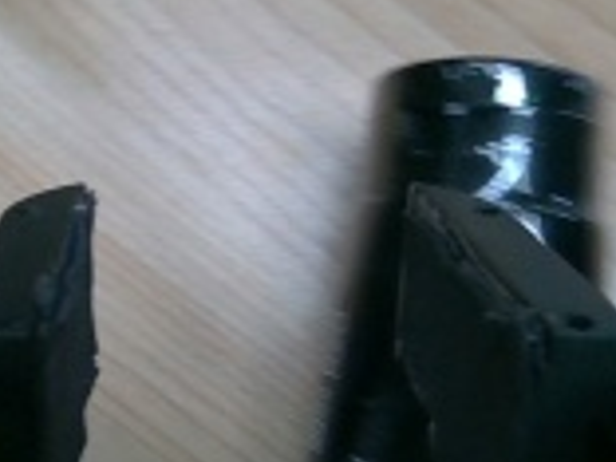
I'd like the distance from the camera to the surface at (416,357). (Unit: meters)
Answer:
Its depth is about 0.097 meters.
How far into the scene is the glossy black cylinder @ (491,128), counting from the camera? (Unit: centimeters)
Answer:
I'd estimate 12.5 centimeters.
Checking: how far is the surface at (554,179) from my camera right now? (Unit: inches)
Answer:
The depth is 4.8 inches.
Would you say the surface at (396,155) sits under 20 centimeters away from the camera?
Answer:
Yes
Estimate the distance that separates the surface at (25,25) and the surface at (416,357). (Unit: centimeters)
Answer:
That's roughly 12.0 centimeters.
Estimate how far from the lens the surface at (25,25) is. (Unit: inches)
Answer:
Maybe 6.9 inches.
